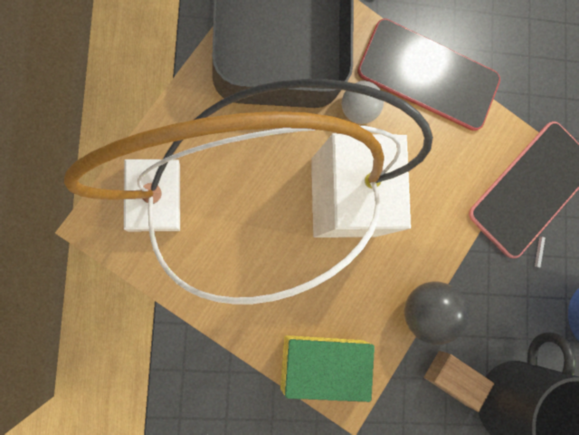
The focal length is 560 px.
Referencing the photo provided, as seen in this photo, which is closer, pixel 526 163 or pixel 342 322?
pixel 342 322

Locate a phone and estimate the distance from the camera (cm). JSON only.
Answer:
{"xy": [429, 74], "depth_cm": 63.3}

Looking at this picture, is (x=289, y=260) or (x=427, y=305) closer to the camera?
(x=427, y=305)

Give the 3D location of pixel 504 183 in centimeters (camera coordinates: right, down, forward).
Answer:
(24.3, -3.8, 63.2)

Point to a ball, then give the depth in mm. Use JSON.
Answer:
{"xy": [436, 313], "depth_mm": 549}

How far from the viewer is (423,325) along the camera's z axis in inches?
21.86

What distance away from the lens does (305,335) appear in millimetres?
591

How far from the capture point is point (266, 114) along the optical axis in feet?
0.948

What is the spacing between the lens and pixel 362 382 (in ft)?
1.821

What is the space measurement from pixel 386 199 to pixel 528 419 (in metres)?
0.241

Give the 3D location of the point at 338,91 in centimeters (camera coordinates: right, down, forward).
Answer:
(5.1, -13.0, 57.7)

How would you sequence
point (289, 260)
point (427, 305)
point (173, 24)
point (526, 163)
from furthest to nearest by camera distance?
1. point (173, 24)
2. point (526, 163)
3. point (289, 260)
4. point (427, 305)

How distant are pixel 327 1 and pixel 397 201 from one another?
0.267 metres

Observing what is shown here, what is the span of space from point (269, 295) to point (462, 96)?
1.313ft

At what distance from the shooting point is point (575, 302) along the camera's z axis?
0.628 m

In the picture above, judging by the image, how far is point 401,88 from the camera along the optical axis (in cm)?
62.7

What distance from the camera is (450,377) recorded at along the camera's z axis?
57.6cm

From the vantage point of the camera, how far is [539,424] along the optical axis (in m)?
0.613

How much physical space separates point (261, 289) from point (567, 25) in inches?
19.06

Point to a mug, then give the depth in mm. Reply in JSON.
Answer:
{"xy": [527, 392], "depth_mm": 532}

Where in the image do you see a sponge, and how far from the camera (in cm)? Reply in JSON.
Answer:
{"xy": [327, 369], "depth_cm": 55.2}
